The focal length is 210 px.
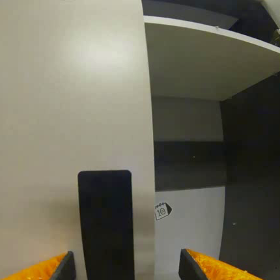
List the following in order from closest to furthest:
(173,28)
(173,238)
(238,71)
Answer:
(173,28)
(238,71)
(173,238)

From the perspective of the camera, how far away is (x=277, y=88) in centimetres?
26.3

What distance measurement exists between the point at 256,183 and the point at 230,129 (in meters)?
0.14

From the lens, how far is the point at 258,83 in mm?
306

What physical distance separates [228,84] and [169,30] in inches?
7.67

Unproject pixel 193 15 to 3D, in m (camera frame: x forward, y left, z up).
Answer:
(0.310, -0.099, 0.263)

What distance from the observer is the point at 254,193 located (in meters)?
0.33

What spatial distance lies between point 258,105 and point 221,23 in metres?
0.20

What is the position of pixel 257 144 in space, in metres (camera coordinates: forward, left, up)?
(0.326, -0.207, -0.003)

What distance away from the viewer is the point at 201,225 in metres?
0.42

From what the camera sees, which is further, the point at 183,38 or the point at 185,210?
the point at 185,210

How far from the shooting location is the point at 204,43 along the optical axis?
0.685ft

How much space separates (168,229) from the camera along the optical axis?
0.41 m

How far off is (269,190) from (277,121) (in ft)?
0.42

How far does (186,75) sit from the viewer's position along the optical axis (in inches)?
11.90

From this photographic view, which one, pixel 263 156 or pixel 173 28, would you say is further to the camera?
pixel 263 156

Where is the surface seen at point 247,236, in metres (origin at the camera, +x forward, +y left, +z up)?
(0.329, -0.217, -0.208)

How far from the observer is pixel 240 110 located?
37.1cm

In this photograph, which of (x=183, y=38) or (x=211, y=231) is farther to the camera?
(x=211, y=231)

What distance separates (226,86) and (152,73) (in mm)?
140

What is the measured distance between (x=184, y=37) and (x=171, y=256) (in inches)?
18.60

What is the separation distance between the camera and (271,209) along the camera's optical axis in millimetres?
278

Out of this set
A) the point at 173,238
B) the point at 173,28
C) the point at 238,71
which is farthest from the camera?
the point at 173,238
